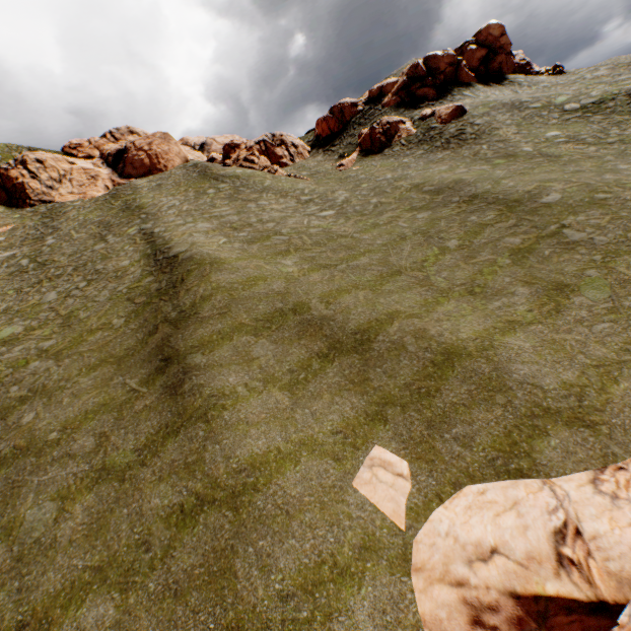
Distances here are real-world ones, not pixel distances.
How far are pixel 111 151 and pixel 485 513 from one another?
5498 cm

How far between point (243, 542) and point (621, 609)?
24.4 ft

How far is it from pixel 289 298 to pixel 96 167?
4123 centimetres

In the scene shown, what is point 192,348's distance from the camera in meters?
14.1

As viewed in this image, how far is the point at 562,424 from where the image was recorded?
887cm

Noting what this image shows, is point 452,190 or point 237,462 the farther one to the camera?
point 452,190

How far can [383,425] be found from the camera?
10.3 metres

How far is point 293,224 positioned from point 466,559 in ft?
73.3

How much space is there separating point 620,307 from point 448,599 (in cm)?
1140

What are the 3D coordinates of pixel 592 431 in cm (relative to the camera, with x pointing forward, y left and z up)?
(854, -729, -305)

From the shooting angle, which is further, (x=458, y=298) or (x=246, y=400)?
(x=458, y=298)

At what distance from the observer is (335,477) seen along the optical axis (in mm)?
9077

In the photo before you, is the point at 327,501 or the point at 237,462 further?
the point at 237,462

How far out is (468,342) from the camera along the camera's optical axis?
11.7 meters

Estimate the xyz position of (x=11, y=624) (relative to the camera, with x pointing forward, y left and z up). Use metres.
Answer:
(8.02, 7.49, -7.61)

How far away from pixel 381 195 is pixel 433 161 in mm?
7754

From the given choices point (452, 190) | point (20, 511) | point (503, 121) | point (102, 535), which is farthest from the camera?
point (503, 121)

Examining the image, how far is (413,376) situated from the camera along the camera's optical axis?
37.2 feet

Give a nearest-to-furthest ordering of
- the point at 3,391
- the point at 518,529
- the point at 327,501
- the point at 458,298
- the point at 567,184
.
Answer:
the point at 518,529 < the point at 327,501 < the point at 458,298 < the point at 3,391 < the point at 567,184

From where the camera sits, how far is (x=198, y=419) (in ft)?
36.5

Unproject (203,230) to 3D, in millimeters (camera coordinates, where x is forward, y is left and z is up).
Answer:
(24744, 8557, 6461)

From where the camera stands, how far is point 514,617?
612 cm

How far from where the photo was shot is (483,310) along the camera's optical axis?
13.3 metres
